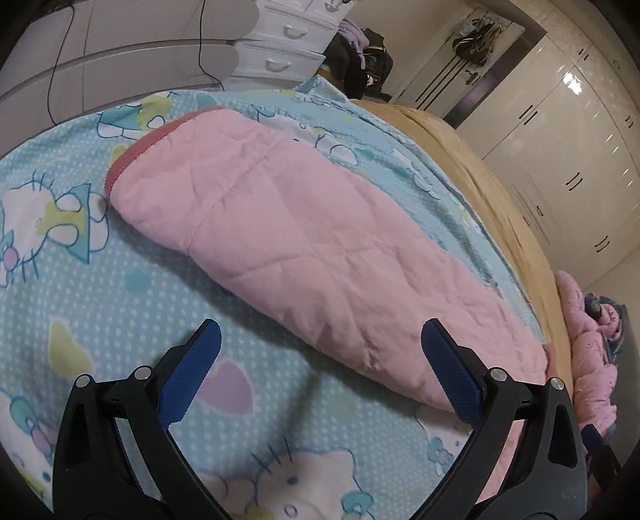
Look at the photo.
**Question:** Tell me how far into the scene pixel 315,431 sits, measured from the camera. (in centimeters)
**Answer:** about 11.9 centimeters

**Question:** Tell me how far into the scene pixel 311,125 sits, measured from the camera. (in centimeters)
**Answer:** about 27.5 centimeters

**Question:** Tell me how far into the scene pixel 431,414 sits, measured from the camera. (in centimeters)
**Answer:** about 16.3 centimeters

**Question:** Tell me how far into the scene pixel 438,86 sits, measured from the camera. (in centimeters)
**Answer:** about 206.9 centimeters

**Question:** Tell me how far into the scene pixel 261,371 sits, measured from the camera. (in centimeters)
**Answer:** about 12.4 centimeters

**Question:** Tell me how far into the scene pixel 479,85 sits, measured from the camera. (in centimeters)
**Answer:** about 161.9 centimeters

